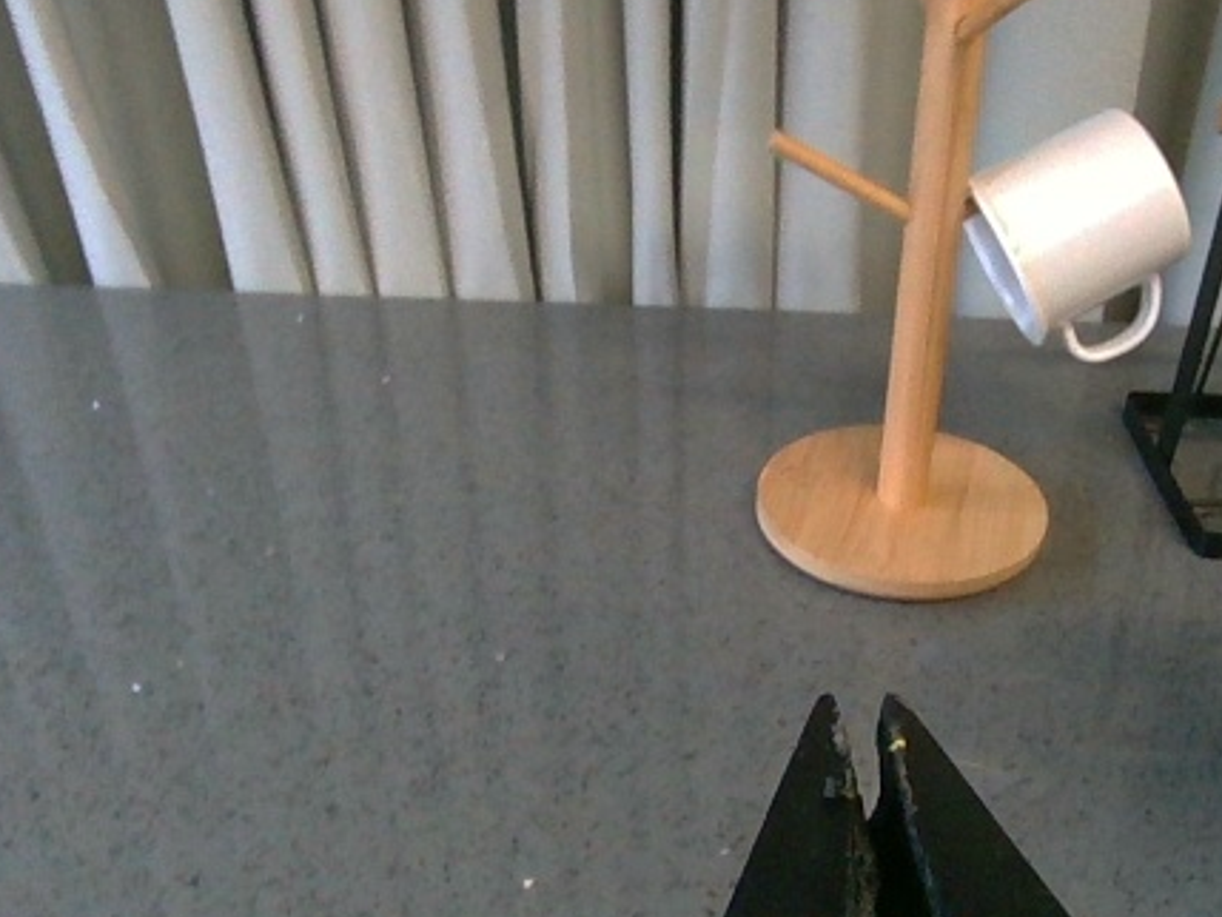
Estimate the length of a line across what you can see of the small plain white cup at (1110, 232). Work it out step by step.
Actual size ≈ 8.0 cm
Opposite edges: (997, 292), (1181, 195)
Size in pixels = √((1181 - 997)² + (292 - 195)²) = 208 px
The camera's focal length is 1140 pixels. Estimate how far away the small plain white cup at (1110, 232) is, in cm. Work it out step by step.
Distance from the camera = focal length · actual size / size in pixels = 1140 · 8.0 / 208 = 43.8 cm
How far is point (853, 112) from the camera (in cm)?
63.3
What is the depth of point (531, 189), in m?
0.681
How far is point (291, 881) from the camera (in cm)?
33.2
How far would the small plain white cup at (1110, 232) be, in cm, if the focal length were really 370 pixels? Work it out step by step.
Distance from the camera = focal length · actual size / size in pixels = 370 · 8.0 / 208 = 14.2 cm
